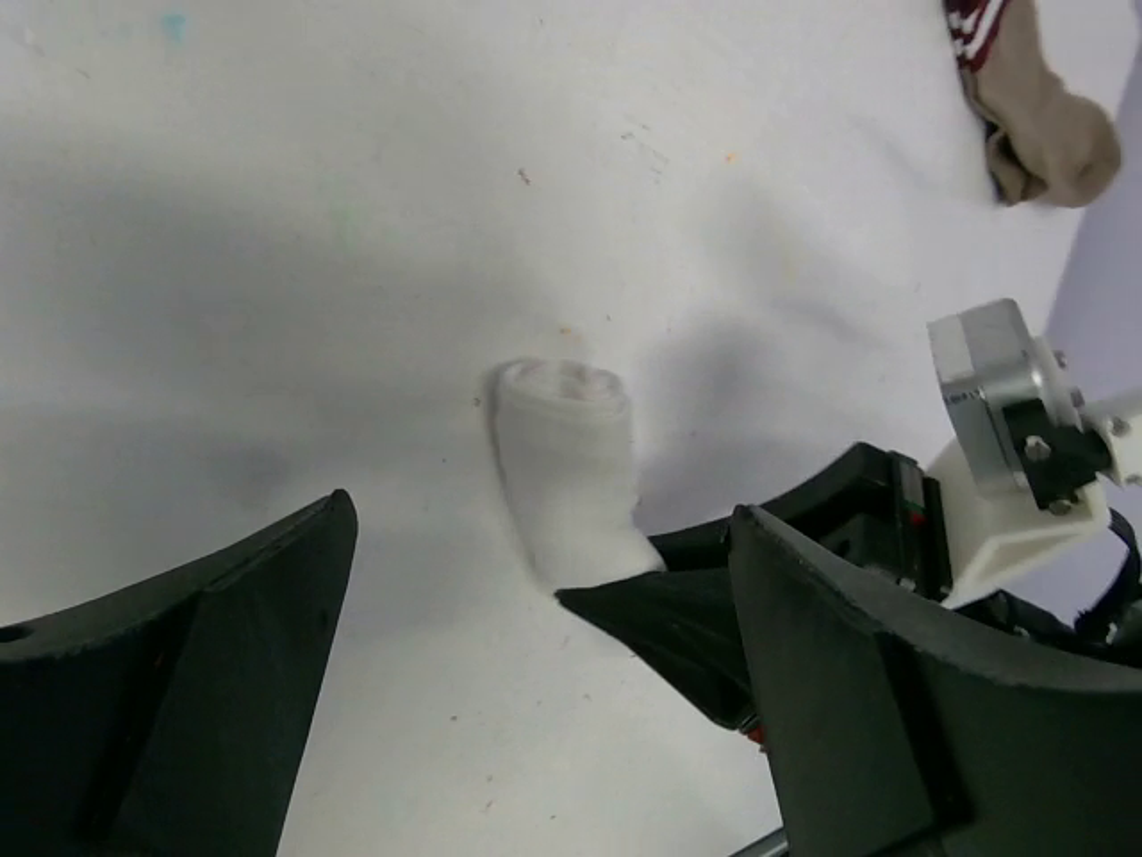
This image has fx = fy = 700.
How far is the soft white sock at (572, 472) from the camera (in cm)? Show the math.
True size: about 8.4 cm
Endpoints: (549, 360), (595, 584)
Apparent size = sqrt((595 - 549)^2 + (584 - 360)^2) = 229 px
Depth = focal length * true size / apparent size = 700 * 8.4 / 229 = 25.7 cm
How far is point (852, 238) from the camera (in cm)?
37.1
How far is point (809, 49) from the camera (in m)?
0.31
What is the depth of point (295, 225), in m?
0.18
